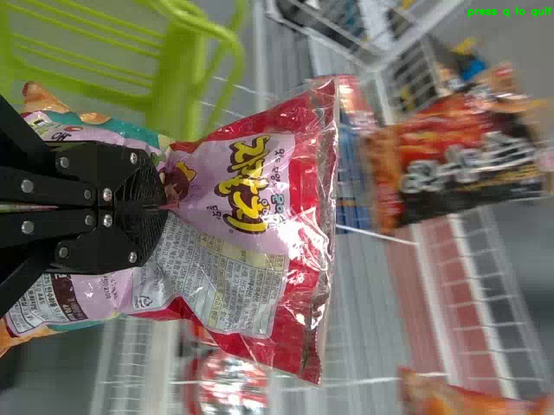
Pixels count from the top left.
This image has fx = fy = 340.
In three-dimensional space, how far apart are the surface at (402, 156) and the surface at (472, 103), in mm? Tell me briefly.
I'd say 97 millimeters.
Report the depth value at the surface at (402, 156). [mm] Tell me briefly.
The camera is 427 millimeters from the surface at (402, 156).
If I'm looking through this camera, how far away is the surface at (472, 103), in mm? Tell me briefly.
About 396 millimeters.
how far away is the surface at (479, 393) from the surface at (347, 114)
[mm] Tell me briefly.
Approximately 404 millimeters.
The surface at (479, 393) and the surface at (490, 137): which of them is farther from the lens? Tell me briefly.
I think the surface at (490, 137).
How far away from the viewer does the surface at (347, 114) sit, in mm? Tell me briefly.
Its depth is about 545 millimeters.
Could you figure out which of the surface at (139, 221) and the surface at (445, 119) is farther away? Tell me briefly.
The surface at (445, 119).
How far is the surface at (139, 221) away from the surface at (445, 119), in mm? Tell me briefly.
About 381 millimeters apart.
